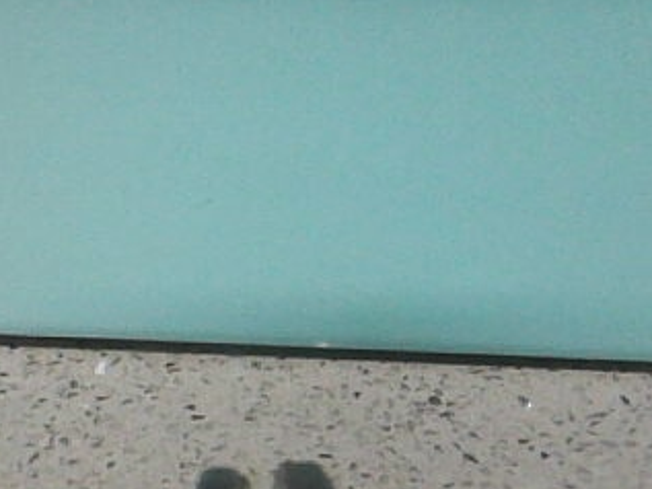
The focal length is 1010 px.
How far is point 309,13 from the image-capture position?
17.0cm

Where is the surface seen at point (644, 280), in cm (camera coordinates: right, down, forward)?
(6.3, 0.7, 20.6)

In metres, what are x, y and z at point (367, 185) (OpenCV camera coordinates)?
(0.008, -0.011, 0.191)

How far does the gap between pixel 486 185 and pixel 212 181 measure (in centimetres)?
5.1

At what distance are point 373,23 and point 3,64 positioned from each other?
64 millimetres

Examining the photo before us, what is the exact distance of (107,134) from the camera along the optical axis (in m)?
0.18

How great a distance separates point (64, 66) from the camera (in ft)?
0.57

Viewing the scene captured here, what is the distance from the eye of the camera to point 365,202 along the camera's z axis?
0.19 m

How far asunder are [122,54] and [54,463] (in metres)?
0.08

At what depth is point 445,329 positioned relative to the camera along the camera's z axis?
214 mm

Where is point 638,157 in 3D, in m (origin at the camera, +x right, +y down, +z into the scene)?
(0.056, -0.015, 0.187)

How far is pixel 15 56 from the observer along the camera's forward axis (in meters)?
0.17

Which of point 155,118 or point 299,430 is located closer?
point 155,118

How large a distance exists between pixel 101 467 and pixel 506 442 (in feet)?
0.26

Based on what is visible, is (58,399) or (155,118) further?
(58,399)

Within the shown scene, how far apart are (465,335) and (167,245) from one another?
0.216ft

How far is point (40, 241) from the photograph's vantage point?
0.20 meters

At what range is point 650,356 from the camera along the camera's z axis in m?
0.22

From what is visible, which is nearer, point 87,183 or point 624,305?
point 87,183

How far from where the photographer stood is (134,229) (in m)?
0.20
